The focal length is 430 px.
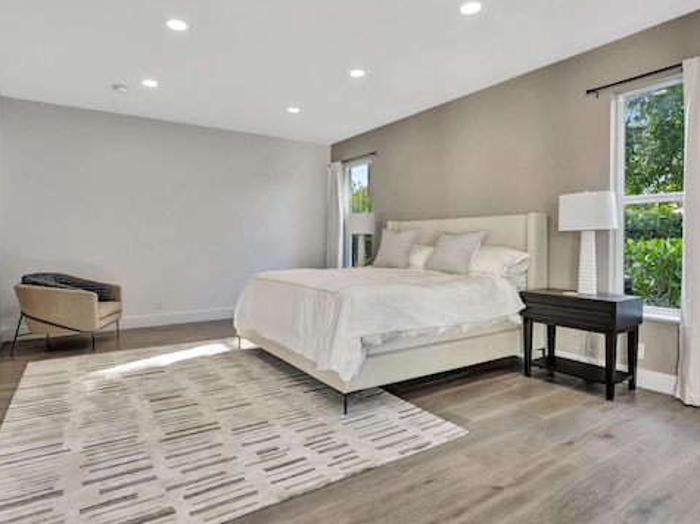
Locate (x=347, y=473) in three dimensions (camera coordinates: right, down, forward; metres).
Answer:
(-0.02, 0.99, 2.05)

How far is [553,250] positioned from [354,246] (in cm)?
326

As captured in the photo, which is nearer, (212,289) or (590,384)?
(590,384)

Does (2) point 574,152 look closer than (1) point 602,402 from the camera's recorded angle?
No

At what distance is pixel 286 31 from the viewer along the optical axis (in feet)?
10.3

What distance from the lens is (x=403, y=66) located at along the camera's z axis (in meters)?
3.81

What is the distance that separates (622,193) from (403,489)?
291cm

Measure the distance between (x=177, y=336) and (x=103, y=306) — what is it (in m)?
0.83

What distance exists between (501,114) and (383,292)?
2.51m

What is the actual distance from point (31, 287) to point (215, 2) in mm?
3143

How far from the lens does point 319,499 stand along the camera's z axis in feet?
6.07

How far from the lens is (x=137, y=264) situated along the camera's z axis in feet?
17.4

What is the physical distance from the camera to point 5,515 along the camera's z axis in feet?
5.52

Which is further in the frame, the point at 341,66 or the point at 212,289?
the point at 212,289

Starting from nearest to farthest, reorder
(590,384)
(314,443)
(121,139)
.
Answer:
(314,443), (590,384), (121,139)

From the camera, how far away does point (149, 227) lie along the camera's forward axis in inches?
211

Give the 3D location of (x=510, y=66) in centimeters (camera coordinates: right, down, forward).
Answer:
(143, -175, 384)

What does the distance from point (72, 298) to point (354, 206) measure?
3900mm

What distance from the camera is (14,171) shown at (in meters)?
4.57

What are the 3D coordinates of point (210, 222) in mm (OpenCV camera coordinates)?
(-1918, -540, 5806)

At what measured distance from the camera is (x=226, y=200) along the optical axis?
592cm

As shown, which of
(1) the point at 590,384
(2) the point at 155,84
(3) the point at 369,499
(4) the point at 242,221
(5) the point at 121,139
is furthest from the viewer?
(4) the point at 242,221

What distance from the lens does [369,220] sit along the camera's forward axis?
18.7ft
